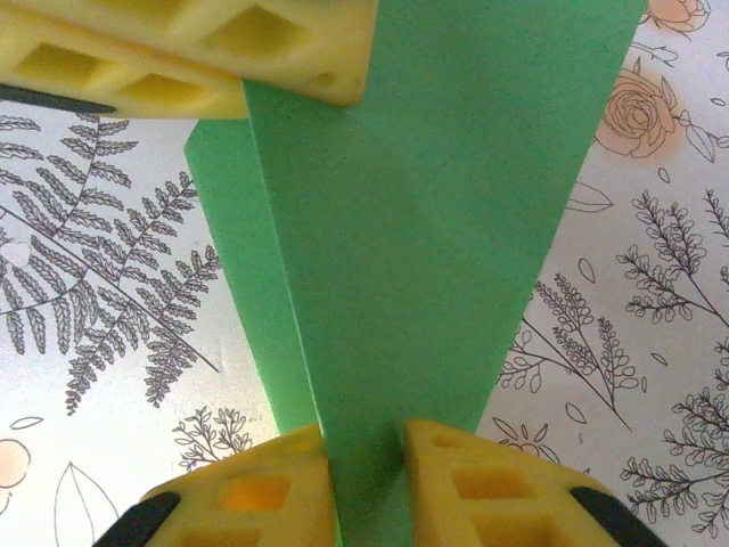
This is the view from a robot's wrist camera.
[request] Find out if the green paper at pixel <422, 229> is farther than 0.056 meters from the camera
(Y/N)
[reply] Y
